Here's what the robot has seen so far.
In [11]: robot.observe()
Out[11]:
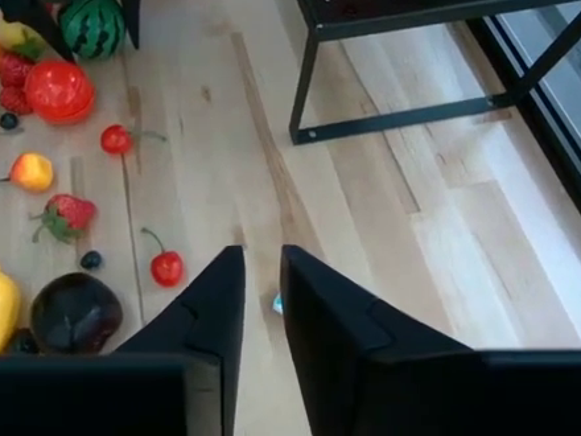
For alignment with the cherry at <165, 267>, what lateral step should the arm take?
Left 5.5 cm

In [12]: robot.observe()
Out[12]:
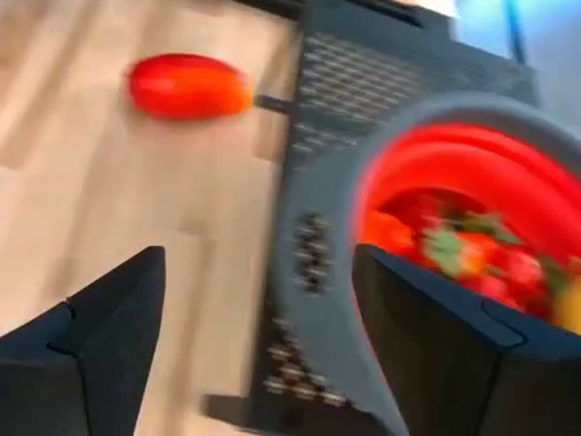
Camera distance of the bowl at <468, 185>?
Roughly 25.1 cm

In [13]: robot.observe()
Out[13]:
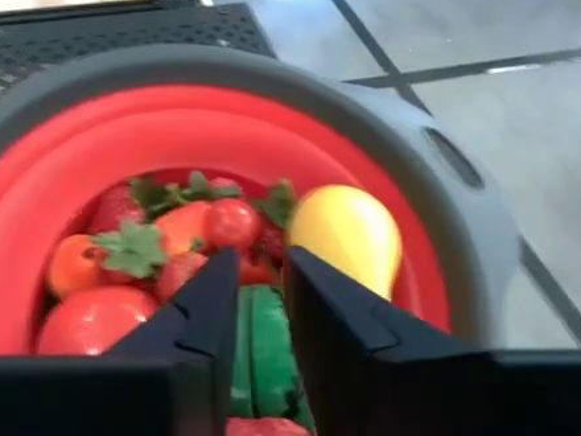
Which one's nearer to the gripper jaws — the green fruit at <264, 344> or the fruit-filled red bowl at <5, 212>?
The green fruit

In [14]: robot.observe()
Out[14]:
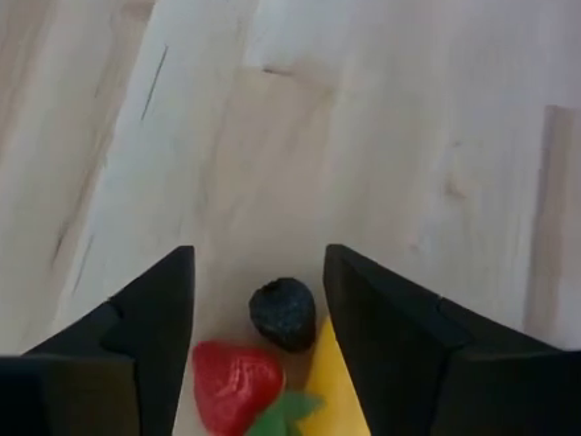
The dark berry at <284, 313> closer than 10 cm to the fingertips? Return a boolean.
True

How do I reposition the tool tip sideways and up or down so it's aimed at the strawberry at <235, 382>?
Left 0.8 cm, then down 4.8 cm

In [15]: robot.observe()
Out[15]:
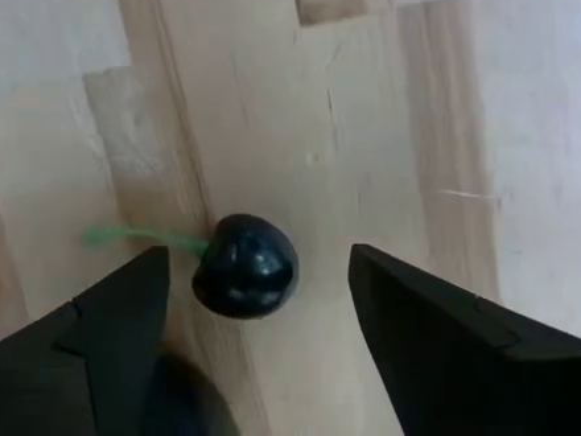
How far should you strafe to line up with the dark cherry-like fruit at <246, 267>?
Left 0.6 cm

